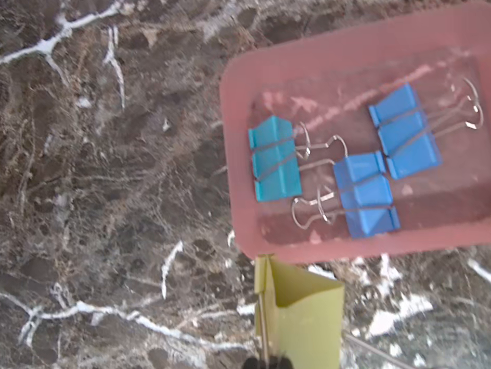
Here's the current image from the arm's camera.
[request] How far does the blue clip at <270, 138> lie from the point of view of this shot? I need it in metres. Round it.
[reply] Approximately 0.24 m.
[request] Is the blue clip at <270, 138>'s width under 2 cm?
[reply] no
